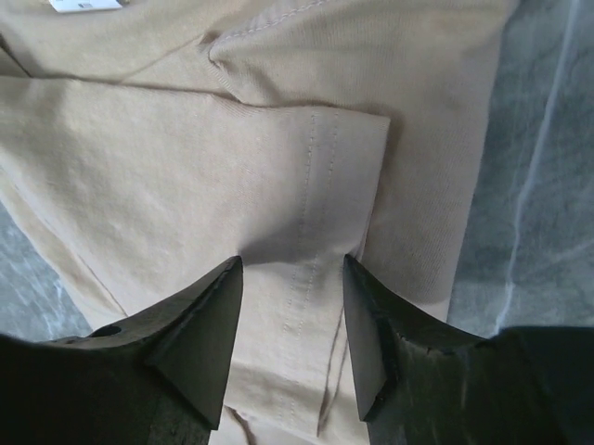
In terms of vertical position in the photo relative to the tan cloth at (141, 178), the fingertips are further down.
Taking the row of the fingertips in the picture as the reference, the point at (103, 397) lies below it.
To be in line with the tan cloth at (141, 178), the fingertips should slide 67 mm to the left.
